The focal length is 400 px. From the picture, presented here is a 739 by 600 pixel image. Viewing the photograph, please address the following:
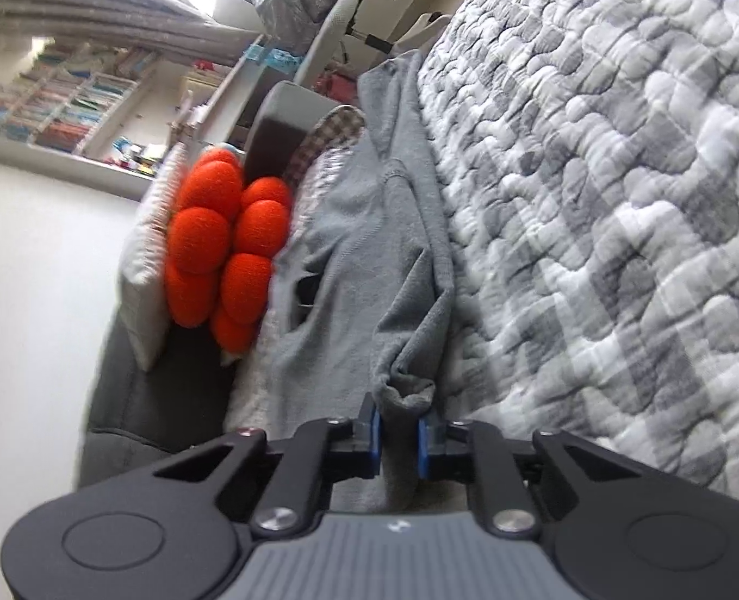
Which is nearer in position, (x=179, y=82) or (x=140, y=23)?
(x=140, y=23)

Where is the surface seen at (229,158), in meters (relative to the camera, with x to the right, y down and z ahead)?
(-0.289, -0.287, 0.760)

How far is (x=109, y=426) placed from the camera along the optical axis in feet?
2.818

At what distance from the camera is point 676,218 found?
8.5cm

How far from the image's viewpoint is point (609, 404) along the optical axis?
0.094 m

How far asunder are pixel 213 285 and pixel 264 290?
0.112 meters

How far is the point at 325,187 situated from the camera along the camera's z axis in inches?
26.93

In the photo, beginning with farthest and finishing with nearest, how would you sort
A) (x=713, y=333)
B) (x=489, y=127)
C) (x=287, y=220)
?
(x=287, y=220) → (x=489, y=127) → (x=713, y=333)

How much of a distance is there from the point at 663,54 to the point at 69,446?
1350 mm

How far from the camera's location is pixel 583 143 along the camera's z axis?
12.3 cm

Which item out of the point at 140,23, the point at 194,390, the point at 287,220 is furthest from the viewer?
the point at 140,23

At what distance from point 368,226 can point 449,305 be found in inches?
4.40

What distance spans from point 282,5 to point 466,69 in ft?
4.732

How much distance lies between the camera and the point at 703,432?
0.066m

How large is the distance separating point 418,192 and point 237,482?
0.180m

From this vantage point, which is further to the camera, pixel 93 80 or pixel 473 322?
pixel 93 80

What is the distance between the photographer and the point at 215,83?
176.0cm

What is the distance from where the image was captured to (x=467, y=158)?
0.197m

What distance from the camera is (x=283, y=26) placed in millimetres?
1290

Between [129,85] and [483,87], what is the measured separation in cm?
213.7

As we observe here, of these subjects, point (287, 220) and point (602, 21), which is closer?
point (602, 21)

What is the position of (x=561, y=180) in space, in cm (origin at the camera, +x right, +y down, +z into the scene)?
(7.0, -4.4, 13.2)

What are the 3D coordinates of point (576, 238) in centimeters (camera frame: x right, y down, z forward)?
(6.7, -2.1, 12.0)
